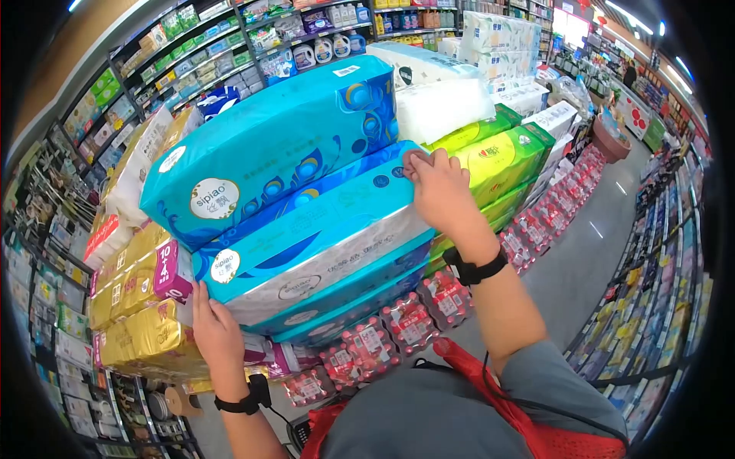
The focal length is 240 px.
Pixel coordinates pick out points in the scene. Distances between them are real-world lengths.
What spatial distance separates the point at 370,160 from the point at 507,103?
0.847 m

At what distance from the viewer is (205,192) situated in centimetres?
33.6

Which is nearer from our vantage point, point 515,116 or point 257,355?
point 257,355

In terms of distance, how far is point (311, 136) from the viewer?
0.373m

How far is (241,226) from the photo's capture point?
0.420m

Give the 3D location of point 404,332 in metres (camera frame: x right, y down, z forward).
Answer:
(0.168, 0.438, 0.827)

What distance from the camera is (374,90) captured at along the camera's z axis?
0.362 meters

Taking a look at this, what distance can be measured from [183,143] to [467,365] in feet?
2.292

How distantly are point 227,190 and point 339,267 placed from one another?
25.6 centimetres

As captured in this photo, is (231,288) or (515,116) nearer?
(231,288)

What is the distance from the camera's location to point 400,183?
0.416 m

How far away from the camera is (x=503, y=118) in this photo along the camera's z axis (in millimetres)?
689

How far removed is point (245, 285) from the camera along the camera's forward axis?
35.6cm

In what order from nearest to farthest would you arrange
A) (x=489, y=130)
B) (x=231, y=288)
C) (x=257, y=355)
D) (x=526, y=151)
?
(x=231, y=288), (x=257, y=355), (x=526, y=151), (x=489, y=130)

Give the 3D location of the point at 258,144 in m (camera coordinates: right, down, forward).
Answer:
(-0.165, -0.121, 0.337)

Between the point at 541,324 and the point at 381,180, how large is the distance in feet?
1.248

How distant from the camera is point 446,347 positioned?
1.791 feet

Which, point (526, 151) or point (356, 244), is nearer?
point (356, 244)

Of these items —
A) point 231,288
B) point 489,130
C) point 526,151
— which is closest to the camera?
point 231,288

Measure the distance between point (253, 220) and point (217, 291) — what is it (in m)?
0.155

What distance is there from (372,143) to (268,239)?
0.270m

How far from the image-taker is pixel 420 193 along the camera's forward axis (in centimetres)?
35.5

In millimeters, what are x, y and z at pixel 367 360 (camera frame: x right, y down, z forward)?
(26, 540, 785)
